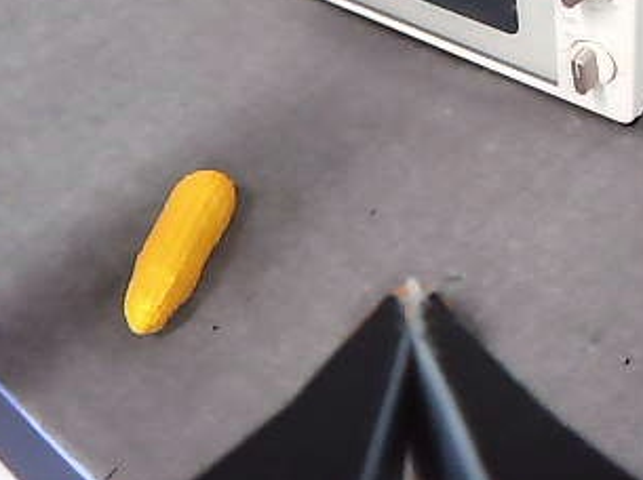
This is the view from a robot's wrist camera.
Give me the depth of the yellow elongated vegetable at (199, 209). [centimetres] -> 68.2 centimetres
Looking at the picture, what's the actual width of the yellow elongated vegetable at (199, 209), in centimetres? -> 4.4 centimetres
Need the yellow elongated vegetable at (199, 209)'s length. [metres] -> 0.127 metres
